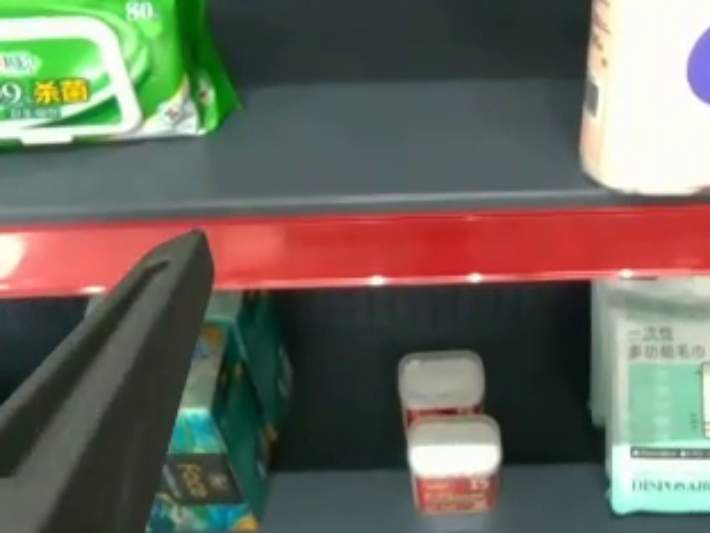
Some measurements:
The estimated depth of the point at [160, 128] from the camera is 47 cm.
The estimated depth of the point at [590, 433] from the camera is 74 cm.
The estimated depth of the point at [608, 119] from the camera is 38 cm.
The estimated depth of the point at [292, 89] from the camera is 51 cm.
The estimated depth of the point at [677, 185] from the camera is 38 cm.
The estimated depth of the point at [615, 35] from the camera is 36 cm.
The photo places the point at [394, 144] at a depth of 45 cm.
